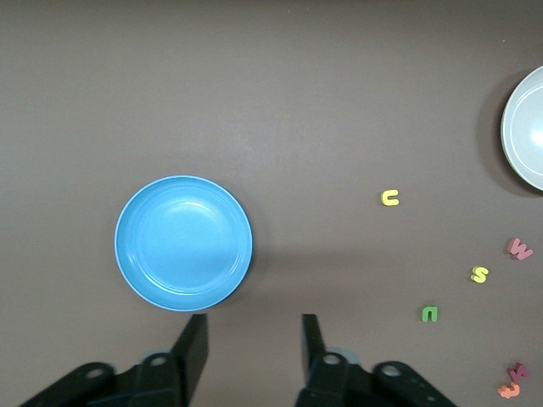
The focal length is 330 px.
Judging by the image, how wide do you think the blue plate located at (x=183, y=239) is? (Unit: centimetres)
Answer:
19.7 cm.
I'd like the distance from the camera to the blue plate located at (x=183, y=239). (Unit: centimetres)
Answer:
49.0 cm.
